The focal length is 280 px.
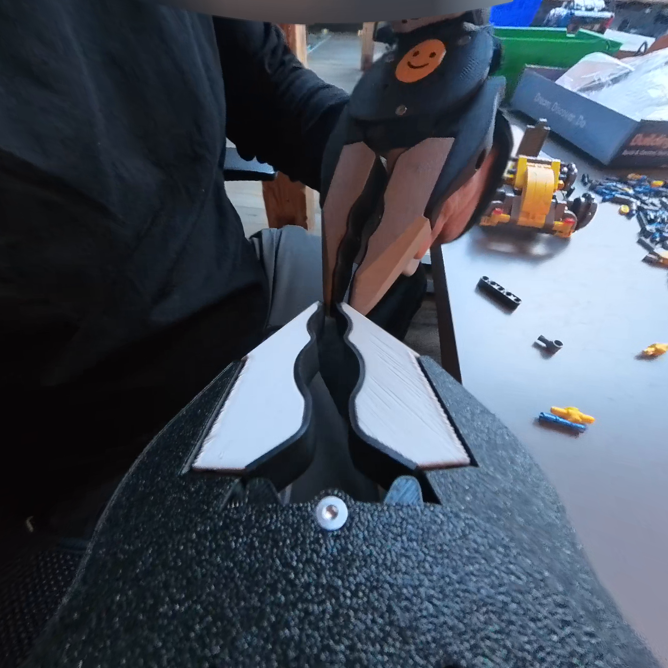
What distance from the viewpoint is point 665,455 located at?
0.165 m

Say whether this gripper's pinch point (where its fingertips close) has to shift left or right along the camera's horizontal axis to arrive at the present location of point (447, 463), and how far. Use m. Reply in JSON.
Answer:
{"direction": "right", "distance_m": 0.027}

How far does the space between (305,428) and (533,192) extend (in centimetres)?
32.9

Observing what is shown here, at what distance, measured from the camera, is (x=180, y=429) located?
0.234ft

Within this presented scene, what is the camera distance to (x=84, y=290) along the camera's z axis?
0.538ft

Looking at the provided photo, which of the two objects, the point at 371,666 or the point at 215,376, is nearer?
the point at 371,666

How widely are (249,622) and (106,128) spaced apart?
230mm

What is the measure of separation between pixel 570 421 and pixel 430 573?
184 mm

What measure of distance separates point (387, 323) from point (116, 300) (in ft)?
1.115

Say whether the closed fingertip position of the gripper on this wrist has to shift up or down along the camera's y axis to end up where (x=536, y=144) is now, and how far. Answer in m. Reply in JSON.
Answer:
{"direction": "up", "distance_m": 0.201}

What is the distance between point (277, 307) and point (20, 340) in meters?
0.226

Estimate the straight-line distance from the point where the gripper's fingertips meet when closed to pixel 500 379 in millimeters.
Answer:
132

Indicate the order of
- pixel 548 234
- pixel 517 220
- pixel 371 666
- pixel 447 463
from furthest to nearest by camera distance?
pixel 548 234 > pixel 517 220 > pixel 447 463 > pixel 371 666

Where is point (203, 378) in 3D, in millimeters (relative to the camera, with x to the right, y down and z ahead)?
(-116, 40, 248)

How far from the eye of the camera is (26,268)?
14.3cm

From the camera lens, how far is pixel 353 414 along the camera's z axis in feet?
0.254

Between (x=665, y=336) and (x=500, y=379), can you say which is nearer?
(x=500, y=379)

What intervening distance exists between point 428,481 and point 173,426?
0.064 m

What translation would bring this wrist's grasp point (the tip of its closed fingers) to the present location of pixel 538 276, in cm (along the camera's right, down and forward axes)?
(19.4, -4.1, 11.3)

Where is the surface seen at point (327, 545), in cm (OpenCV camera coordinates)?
(-0.1, 3.6, 4.8)

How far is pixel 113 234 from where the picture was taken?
169mm

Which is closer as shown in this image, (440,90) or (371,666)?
(371,666)

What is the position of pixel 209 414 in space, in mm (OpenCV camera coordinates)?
(-33, 22, 75)

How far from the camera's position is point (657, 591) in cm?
12.7

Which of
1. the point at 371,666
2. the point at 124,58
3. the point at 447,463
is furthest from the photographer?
the point at 124,58

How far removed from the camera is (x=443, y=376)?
3.52 inches

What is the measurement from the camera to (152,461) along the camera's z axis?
2.52 inches
